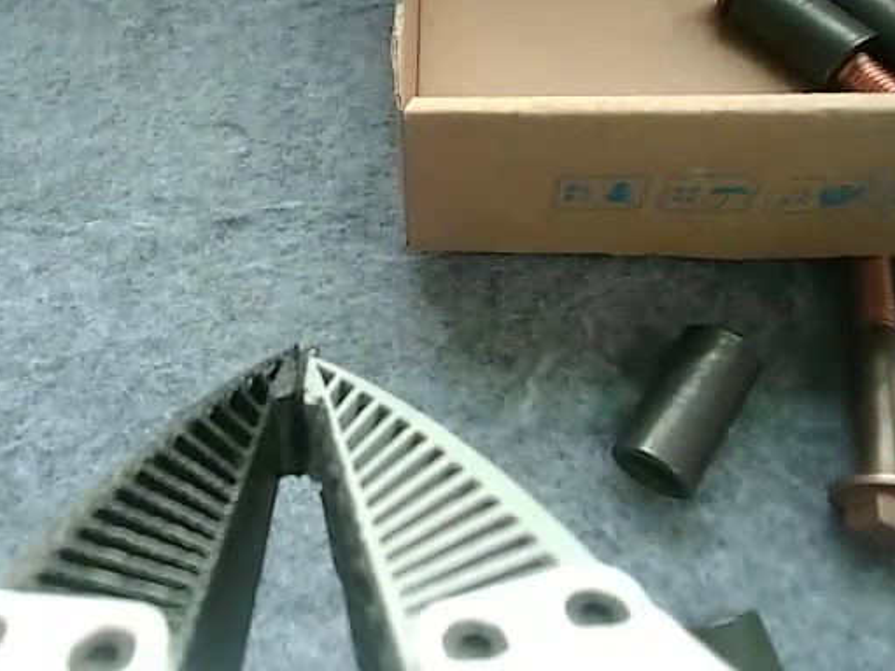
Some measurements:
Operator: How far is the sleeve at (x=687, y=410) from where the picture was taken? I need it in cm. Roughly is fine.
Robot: 16 centimetres
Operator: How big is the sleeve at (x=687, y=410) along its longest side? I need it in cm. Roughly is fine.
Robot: 4 centimetres
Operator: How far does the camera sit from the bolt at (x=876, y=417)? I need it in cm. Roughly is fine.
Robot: 17 centimetres
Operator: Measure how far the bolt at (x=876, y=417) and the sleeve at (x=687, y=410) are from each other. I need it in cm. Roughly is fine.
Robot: 4 centimetres
